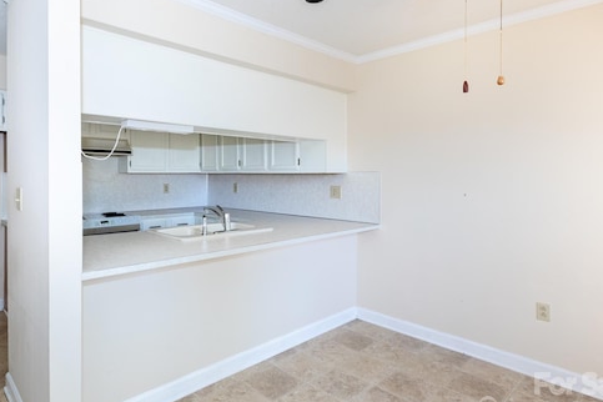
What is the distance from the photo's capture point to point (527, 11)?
2526 millimetres

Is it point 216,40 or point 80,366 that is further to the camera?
point 216,40

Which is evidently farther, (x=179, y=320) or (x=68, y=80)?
(x=179, y=320)

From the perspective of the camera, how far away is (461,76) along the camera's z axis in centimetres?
286

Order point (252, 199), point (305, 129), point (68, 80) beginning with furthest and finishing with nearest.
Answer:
point (252, 199) → point (305, 129) → point (68, 80)

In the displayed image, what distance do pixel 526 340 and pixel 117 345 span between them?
8.34 ft

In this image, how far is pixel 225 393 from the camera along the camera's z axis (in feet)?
7.48

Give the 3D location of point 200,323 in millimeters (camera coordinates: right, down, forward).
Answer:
(-620, 742, 2301)

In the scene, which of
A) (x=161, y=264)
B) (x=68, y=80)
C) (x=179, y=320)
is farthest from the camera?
(x=179, y=320)

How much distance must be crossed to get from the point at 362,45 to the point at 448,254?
1.74 meters

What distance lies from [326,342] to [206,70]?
7.16 ft

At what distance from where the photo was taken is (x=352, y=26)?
2620 mm

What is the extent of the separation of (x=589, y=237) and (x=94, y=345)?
2835 mm

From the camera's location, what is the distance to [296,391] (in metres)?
2.36

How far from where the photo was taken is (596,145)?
7.87ft

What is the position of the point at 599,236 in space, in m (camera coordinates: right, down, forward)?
(1.72, 0.20, 2.43)

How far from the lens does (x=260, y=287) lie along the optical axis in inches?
105

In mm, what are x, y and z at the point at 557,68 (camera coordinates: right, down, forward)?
(1572, -832, 2490)

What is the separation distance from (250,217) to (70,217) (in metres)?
2.33

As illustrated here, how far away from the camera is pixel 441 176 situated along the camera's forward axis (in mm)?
2990

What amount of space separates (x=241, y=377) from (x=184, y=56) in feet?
6.66

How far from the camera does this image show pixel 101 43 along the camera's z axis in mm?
1788
